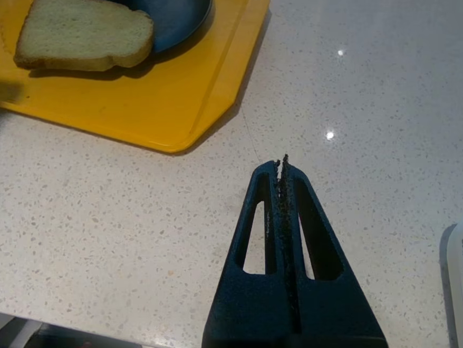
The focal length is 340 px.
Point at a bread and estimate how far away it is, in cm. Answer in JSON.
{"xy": [83, 35], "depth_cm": 34.4}
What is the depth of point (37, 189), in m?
0.31
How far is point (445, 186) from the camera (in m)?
0.34
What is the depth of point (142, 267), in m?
0.29
